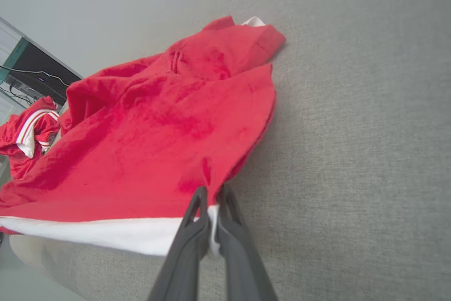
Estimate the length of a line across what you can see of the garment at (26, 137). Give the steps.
Real size ≈ 14.5 cm
Opposite edges: (7, 155), (56, 112)
Size in pixels = √((56 - 7)² + (155 - 112)²) = 65 px
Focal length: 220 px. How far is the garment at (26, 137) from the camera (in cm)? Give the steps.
Depth = focal length × real size / size in pixels = 220 × 14.5 / 65 = 49.1 cm
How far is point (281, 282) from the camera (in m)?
0.13
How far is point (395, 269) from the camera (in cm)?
10.4
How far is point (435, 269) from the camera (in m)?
0.10
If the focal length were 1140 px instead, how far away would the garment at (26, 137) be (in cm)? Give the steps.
Depth = focal length × real size / size in pixels = 1140 × 14.5 / 65 = 254.3 cm
